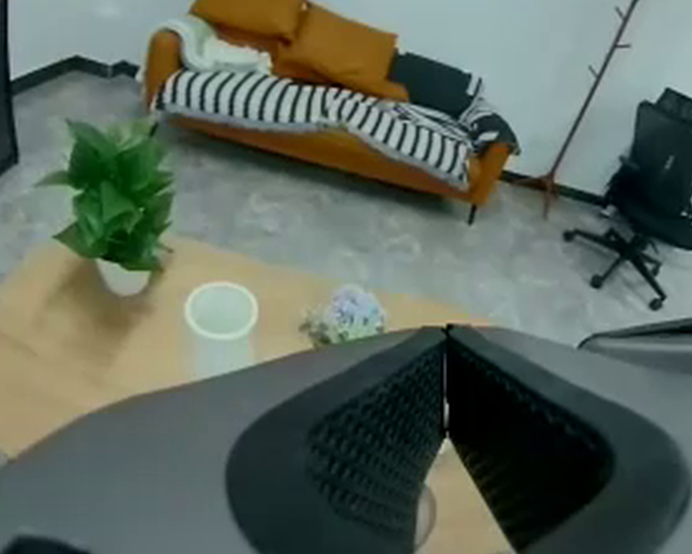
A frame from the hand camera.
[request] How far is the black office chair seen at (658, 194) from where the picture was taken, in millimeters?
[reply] 1606
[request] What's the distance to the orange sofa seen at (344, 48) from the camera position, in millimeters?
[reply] 1674
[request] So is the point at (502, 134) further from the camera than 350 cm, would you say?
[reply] No
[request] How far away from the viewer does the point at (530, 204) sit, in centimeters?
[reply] 222.9
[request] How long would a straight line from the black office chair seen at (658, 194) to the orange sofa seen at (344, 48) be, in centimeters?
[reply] 190.3
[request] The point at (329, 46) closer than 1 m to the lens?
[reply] No
